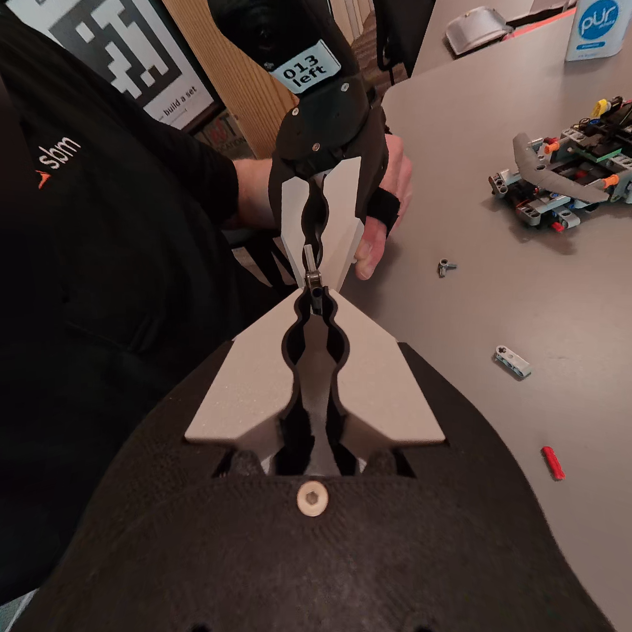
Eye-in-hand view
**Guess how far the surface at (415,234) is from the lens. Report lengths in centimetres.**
Looking through the camera, the surface at (415,234) is about 28.6 centimetres away.

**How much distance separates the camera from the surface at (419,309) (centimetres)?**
The surface at (419,309) has a depth from the camera of 23.7 centimetres.

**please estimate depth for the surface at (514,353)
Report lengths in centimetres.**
Seen from the camera, the surface at (514,353) lies at a depth of 18.8 centimetres.

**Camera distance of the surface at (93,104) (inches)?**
The surface at (93,104) is at a depth of 9.6 inches.

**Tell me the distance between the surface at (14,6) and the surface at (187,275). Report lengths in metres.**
The surface at (14,6) and the surface at (187,275) sit about 0.631 metres from each other.

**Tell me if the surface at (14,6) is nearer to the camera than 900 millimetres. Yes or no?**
Yes

